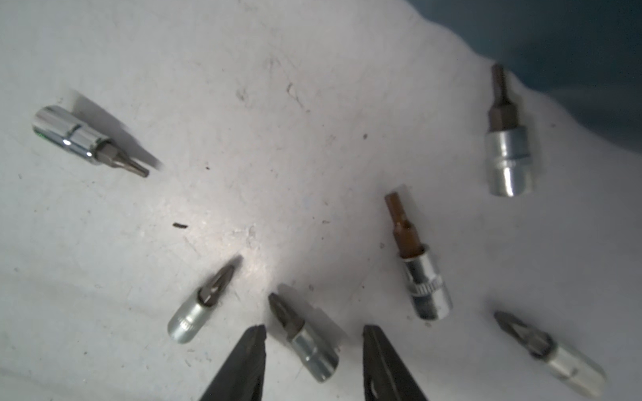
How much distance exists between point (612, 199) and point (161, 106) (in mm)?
145

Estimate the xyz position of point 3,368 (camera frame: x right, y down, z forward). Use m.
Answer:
(-0.148, 0.073, 0.125)

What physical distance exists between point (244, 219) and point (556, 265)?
4.09 inches

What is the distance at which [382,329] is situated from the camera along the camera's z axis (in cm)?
9.9

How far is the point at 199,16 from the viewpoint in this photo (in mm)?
82

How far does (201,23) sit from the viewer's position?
83mm

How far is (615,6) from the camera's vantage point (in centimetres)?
6.9

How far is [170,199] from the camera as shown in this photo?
0.097 metres

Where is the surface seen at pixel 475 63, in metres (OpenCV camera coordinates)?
(0.045, -0.038, 0.078)

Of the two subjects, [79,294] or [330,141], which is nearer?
[330,141]

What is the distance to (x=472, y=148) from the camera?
83mm

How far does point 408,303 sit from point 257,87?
0.282 feet

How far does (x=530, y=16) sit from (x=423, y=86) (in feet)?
0.101

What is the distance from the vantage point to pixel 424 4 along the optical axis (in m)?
0.074

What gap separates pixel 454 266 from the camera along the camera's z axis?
0.091m

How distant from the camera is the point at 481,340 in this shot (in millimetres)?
96

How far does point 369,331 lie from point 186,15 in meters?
0.113

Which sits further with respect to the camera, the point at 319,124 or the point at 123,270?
the point at 123,270

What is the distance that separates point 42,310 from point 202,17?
0.133m

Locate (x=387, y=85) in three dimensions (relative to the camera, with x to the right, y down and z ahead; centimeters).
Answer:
(2.0, -3.3, 8.1)

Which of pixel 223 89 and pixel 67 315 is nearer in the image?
pixel 223 89
